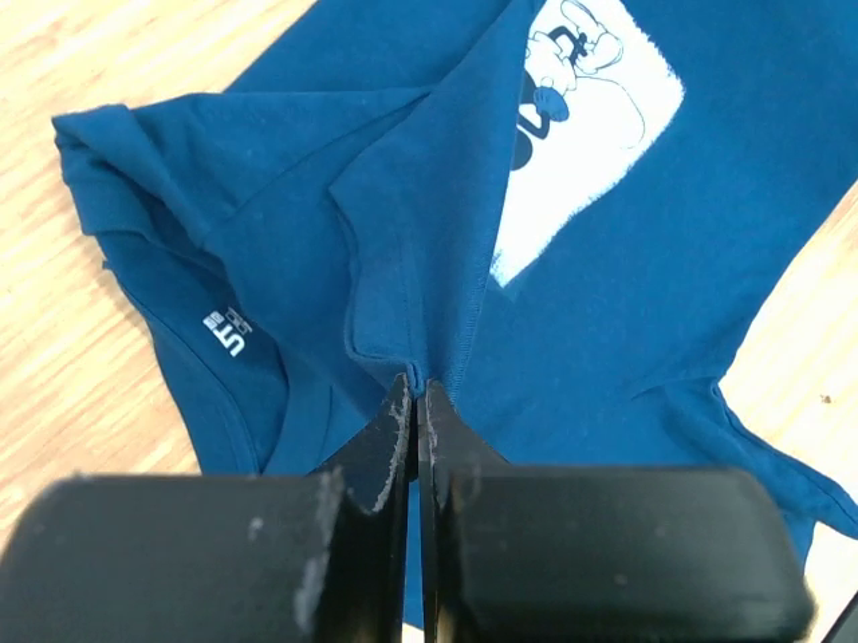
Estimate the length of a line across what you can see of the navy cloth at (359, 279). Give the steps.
True span ≈ 37.6 cm
Endpoints: (118, 279), (776, 279)
Span in the image = 776 - 118 = 658 px
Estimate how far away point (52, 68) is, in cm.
25.1
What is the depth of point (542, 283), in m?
0.297
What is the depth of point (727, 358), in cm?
31.6
